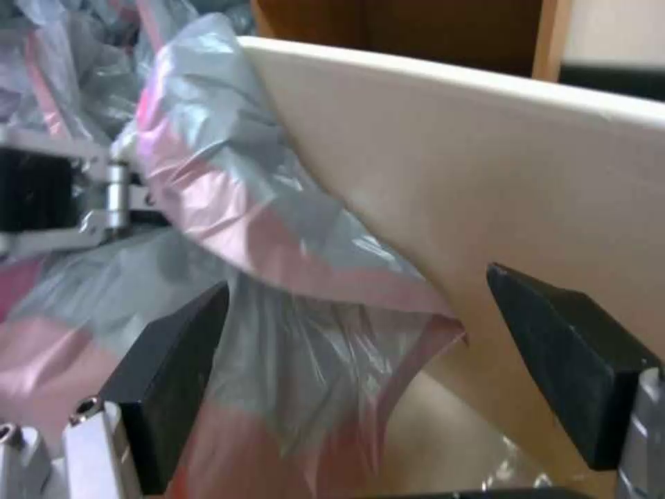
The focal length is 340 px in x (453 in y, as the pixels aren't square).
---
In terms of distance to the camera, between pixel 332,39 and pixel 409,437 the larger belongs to pixel 332,39.
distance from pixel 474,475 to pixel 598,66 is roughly 661 millimetres
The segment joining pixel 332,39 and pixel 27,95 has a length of 579 millimetres.
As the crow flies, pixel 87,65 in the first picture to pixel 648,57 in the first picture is 1063 millimetres.
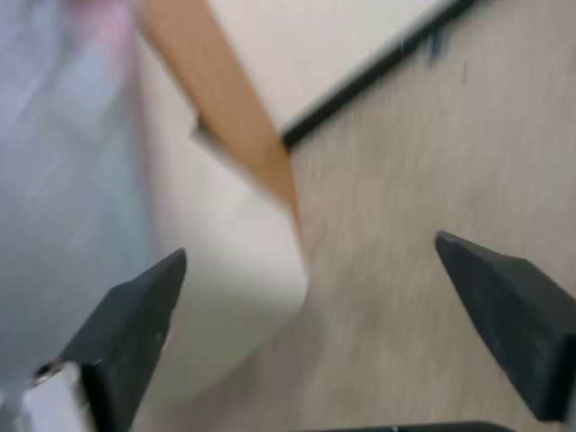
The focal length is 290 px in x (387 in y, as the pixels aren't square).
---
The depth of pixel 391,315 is 432 millimetres.
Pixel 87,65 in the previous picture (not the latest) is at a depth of 664 millimetres.
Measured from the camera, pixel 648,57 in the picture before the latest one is 614 millimetres away.
